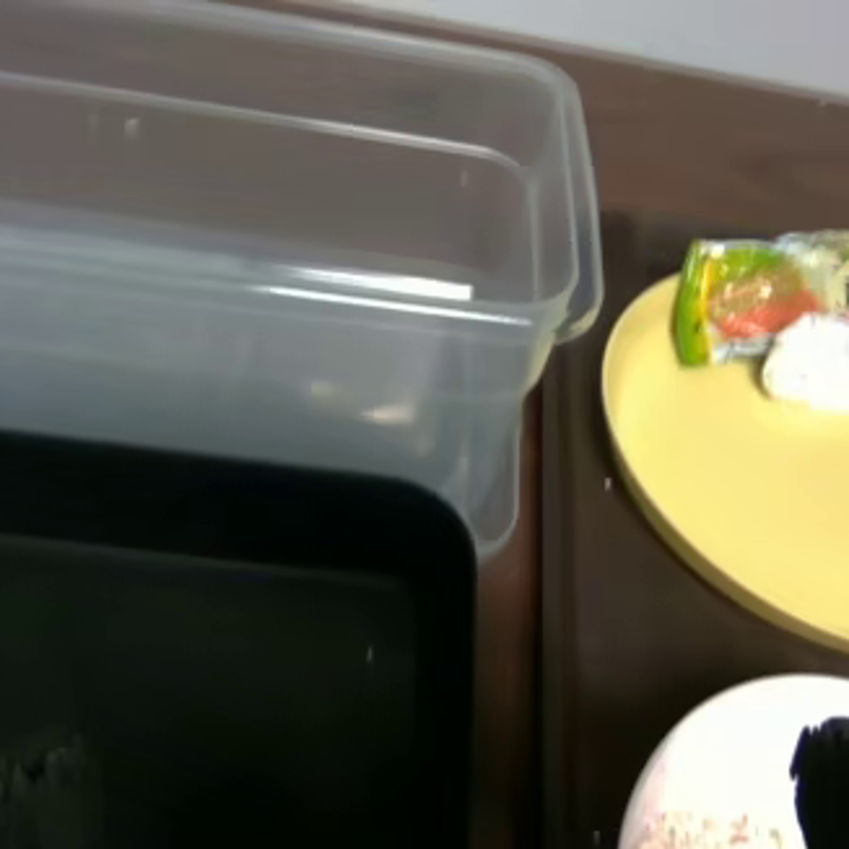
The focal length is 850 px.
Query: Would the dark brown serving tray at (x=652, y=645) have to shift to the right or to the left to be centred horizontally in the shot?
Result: Left
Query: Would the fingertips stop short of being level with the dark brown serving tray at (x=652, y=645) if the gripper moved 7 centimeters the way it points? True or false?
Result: True
